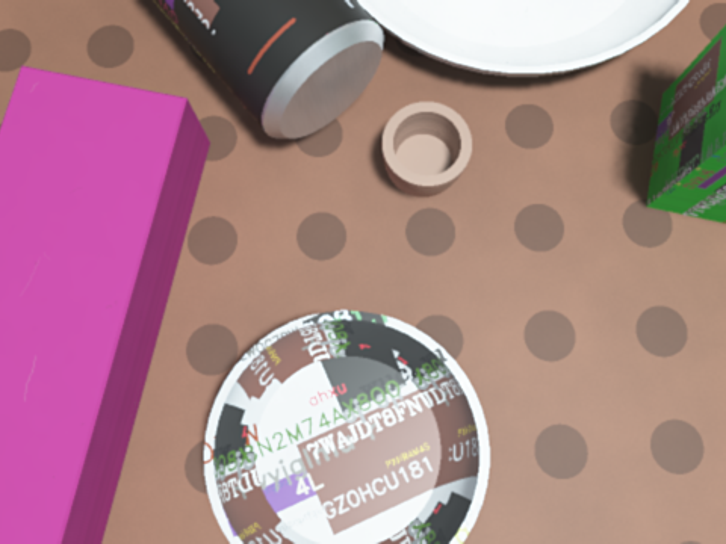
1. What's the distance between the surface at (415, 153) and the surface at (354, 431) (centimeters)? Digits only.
10.4
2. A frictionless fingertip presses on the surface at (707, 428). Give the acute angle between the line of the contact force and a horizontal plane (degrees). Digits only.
90
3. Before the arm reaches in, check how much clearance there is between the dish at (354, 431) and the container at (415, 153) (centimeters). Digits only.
4.8
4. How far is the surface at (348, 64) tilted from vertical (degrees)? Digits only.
0
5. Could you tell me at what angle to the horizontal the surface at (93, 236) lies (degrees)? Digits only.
0
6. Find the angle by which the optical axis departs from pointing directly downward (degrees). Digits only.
12
